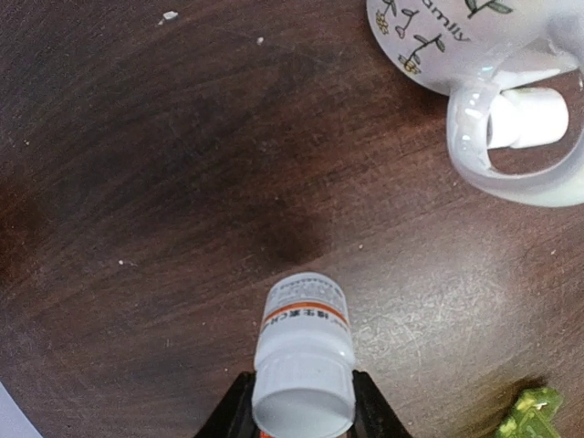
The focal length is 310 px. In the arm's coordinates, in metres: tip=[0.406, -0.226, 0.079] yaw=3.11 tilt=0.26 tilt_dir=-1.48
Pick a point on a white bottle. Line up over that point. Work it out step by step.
White bottle: at (303, 397)
Where the gripper would land: (303, 387)
Offset right in the image: about 0.001 m
Offset up in the image: about 0.010 m, ignoring height (the point only appears below the landing spot because of the viewpoint)
Image right, in the arm's axes = (cos(yaw), sin(yaw)) = (cos(3.11), sin(3.11)) = (-1.000, 0.032)
Image up, in the arm's axes = (-sin(yaw), cos(yaw)) = (-0.032, -1.000)
Move = offset right * image right + offset up * image up = 0.001 * (-1.000, 0.032) + 0.010 * (-0.032, -1.000) = (-0.001, -0.010) m
Target = tip + move = (0.406, -0.226) + (-0.001, -0.010) = (0.405, -0.236) m
Length of the move = sqrt((-0.001)^2 + (-0.010)^2) = 0.010 m
Lined up before moving (within 0.02 m)? 0.010 < 0.02, so yes
